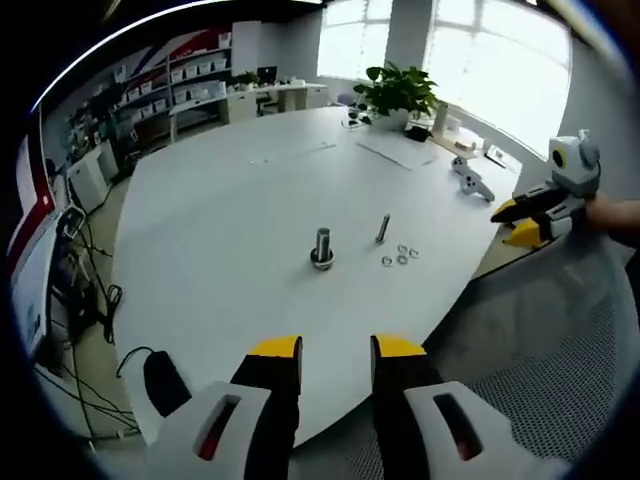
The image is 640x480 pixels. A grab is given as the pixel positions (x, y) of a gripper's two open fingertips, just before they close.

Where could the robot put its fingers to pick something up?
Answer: [[308, 253], [337, 242]]

